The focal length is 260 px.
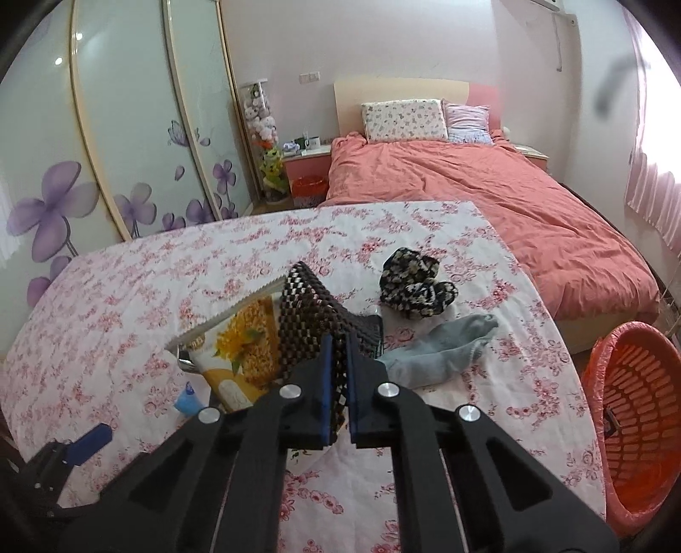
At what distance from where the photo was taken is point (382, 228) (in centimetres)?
37.7

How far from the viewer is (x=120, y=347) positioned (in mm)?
248

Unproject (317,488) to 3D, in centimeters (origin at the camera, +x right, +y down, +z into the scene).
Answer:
(-1.5, 14.6, 13.8)

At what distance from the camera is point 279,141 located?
2179 millimetres

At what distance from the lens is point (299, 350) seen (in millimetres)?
144

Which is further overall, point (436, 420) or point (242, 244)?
point (242, 244)

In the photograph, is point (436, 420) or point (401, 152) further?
point (401, 152)

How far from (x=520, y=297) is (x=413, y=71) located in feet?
7.809

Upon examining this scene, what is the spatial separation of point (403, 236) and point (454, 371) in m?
0.215

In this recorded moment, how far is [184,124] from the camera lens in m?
1.275

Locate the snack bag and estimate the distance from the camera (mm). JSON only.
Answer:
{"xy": [243, 340], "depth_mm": 155}

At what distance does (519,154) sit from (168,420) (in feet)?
7.751

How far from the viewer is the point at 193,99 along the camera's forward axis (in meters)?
1.284

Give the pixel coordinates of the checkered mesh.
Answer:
(307, 315)

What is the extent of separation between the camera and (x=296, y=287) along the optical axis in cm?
16.1

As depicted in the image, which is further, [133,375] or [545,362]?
[133,375]

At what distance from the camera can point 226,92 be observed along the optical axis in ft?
5.582

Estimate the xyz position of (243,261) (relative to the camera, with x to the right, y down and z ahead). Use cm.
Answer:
(-13.7, -2.3, 35.6)

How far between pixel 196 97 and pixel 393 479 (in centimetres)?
212.1
